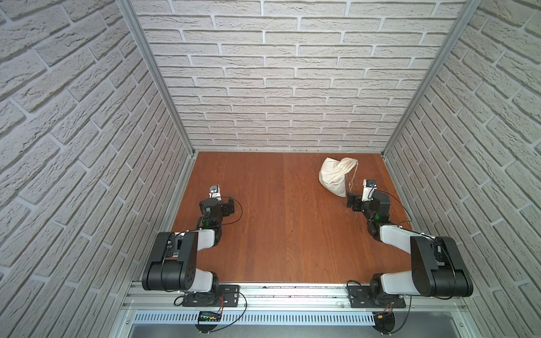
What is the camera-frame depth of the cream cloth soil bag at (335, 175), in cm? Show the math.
Edges: (329, 191), (341, 159)
Real size ≈ 16.3 cm
Size in the image = √((341 − 329)² + (191 − 159)²) = 34 px
Focal length ≈ 200 px
Distance from the camera = focal length × real size ÷ size in the image = 200 × 16.3 ÷ 34 = 95.9 cm
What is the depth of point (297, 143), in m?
1.226
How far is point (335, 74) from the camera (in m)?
0.910
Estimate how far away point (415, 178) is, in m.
1.002
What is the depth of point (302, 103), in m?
1.028
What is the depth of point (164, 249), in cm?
46.7
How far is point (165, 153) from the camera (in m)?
0.998
